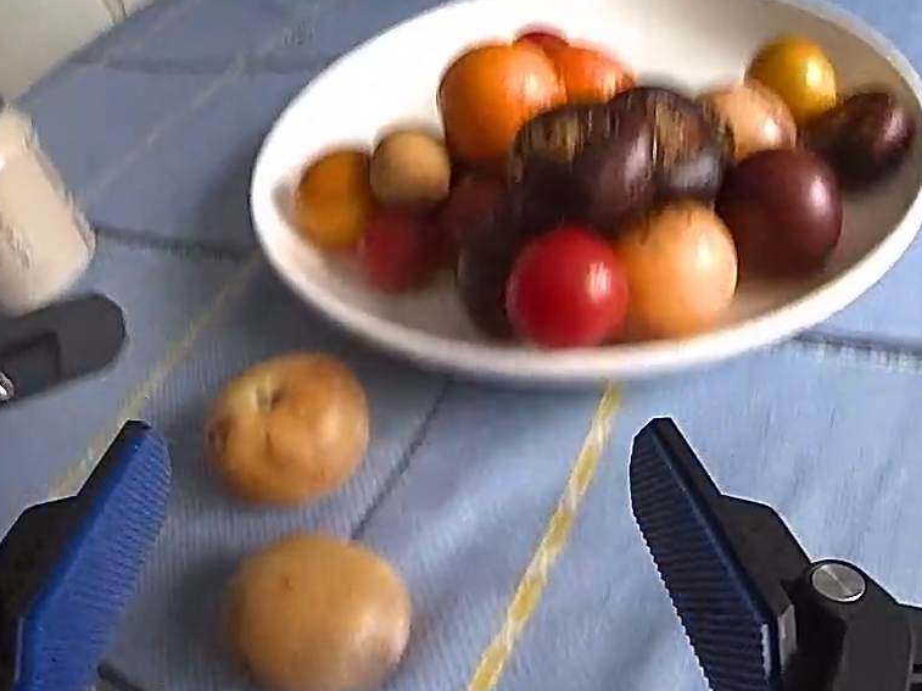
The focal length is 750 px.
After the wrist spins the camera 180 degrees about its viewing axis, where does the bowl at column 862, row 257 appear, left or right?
left
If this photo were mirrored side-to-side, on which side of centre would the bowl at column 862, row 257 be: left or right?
left
